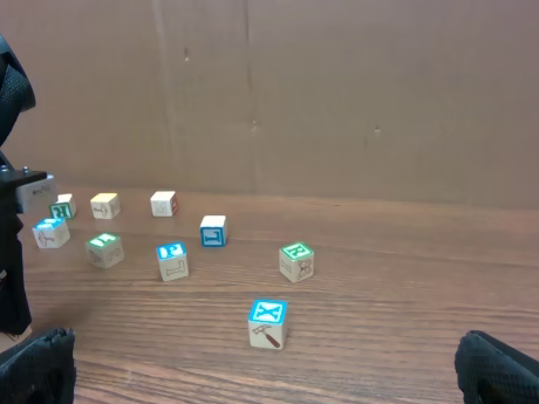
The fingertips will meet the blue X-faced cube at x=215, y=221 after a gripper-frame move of 8.1 centimetres to the left, 14.8 centimetres down and 36.9 centimetres forward.
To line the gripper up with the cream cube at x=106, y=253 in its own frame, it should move 20.5 centimetres to the left and 16.5 centimetres down.
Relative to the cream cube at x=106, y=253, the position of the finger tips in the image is lower.
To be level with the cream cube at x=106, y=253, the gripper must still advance 31.7 centimetres.
